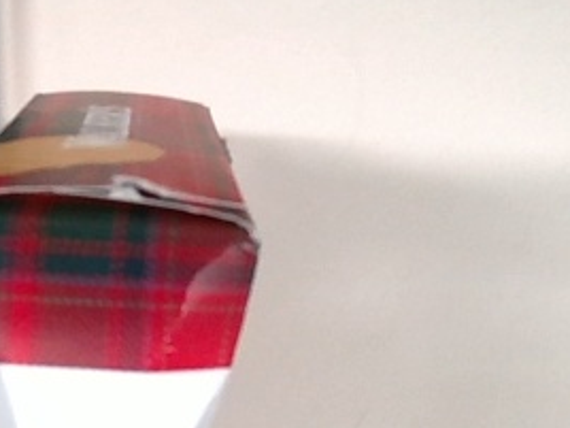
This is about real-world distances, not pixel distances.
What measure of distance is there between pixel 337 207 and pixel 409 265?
35 mm

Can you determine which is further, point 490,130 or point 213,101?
point 490,130

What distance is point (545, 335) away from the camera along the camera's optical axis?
12.94 inches

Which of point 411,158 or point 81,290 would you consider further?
point 411,158

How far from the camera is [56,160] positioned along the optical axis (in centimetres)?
11.2

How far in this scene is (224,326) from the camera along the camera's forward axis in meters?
0.109

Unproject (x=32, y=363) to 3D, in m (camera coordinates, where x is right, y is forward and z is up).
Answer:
(-0.033, 0.103, -0.019)

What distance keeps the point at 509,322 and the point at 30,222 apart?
254 millimetres

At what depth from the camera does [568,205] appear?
32.0cm

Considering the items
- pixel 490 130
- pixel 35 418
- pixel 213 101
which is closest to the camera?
pixel 35 418

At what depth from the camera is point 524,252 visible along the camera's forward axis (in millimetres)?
320

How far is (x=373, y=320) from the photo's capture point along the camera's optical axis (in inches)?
12.40

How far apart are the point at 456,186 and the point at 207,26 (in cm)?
10.5

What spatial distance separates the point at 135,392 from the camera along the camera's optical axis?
106mm

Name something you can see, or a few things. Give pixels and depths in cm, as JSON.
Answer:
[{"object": "red cookie box", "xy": [98, 328], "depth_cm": 10.4}]

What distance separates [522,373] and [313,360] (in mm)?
81

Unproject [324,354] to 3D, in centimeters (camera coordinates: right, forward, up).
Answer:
(1.4, 31.5, -5.3)

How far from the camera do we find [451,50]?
30.0 cm
